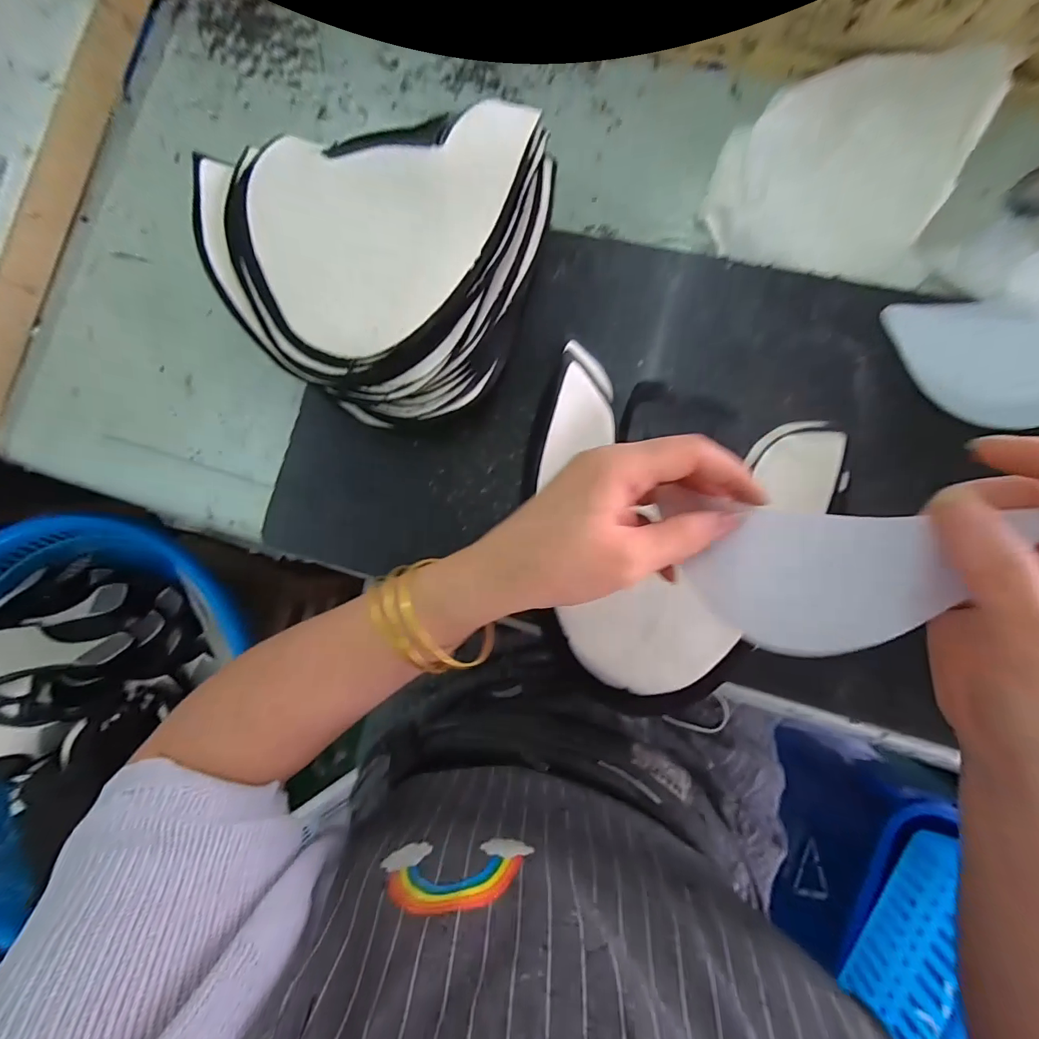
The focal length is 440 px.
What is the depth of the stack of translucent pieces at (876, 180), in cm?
33.9
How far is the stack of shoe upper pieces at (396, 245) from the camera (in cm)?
30.5
